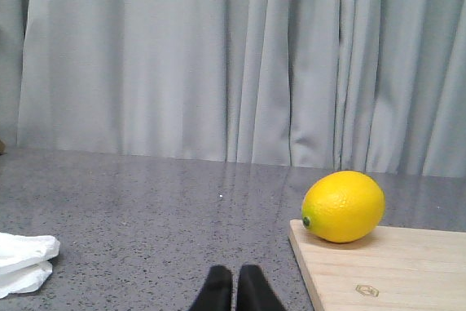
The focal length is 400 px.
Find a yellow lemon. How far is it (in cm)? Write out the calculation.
Pixel: (345, 204)
Opposite edges: (302, 206), (384, 206)
Apparent span = 384 − 302 = 82 px
Physical span ≈ 7.7 cm
Distance from the camera = focal length × physical span / apparent span = 400 × 7.7 / 82 = 37.6 cm
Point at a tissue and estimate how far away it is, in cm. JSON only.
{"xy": [11, 264], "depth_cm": 30.7}
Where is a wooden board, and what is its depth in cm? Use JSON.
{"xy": [402, 297], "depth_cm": 30.6}
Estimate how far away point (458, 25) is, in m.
0.705
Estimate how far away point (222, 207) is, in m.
0.512
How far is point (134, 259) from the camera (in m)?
0.365
